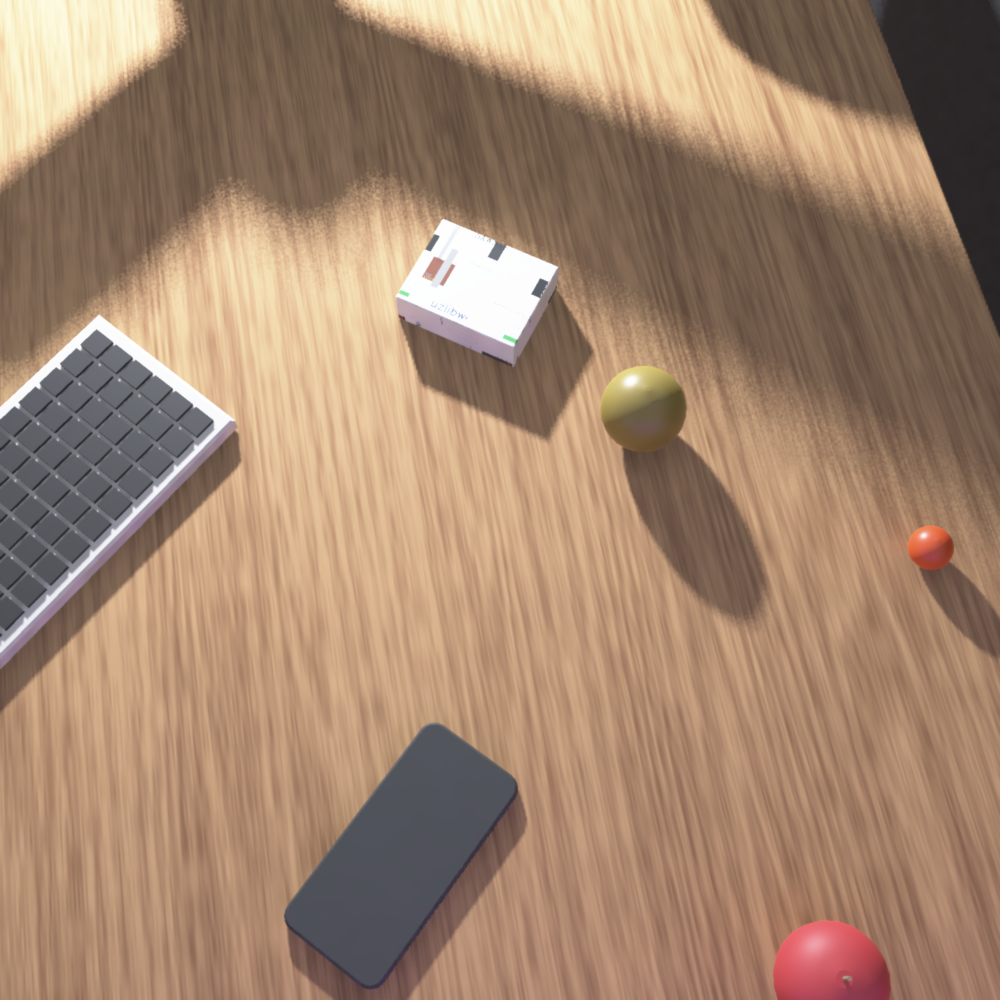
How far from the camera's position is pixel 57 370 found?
2.793 feet

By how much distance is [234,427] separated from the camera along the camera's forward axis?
33.37 inches

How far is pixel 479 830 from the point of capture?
2.439 feet

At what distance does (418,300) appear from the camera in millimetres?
859

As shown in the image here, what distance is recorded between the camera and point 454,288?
2.830 ft

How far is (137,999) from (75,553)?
273 mm

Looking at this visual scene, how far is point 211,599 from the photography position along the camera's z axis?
80.7 cm

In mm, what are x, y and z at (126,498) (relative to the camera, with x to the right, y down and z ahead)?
(-243, -1, 815)

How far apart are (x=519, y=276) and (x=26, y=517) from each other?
364mm

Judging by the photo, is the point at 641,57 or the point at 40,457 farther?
the point at 641,57

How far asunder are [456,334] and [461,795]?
314 millimetres

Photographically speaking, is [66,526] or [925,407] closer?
[66,526]

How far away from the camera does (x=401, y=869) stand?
0.735 m

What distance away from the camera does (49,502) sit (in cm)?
81.4

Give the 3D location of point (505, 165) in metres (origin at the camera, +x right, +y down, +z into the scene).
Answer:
(0.004, -0.250, 0.937)

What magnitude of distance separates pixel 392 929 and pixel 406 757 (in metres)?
0.099
